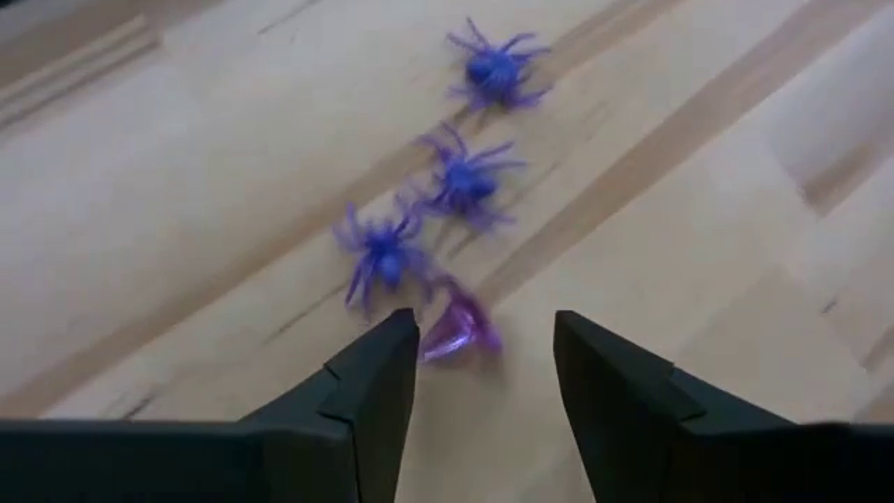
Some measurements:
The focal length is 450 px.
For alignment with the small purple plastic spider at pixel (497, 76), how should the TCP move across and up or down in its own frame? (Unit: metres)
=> The gripper should go 0.004 metres right and 0.060 metres up.
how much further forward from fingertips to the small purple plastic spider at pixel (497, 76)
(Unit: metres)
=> Roughly 0.049 metres ahead of the tips.
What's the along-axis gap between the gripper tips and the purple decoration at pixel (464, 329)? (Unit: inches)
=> The purple decoration at pixel (464, 329): 0.5 inches.
